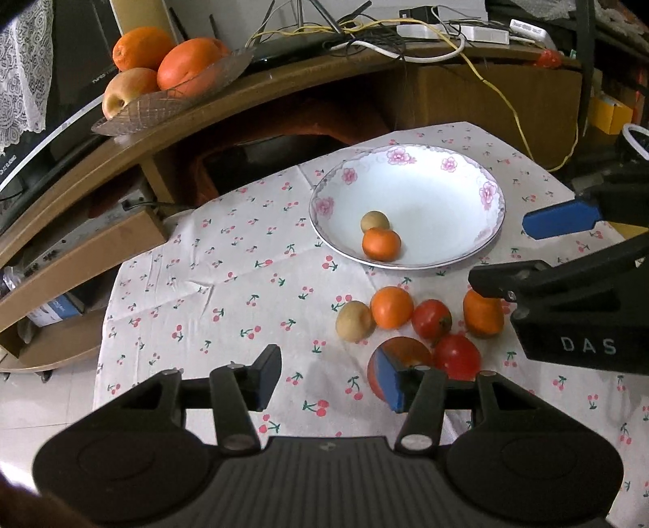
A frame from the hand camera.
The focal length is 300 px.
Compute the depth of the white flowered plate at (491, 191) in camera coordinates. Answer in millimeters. That's 247 millimeters.
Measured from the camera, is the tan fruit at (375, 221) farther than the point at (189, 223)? no
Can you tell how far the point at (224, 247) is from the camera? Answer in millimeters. Depth: 324 millimeters.
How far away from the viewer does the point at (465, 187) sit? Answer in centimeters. Somewhere near 28 centimeters.
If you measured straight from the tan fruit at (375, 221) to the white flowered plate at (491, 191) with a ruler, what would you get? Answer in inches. About 5 inches.
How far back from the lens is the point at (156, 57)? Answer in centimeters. It's 27 centimeters away.
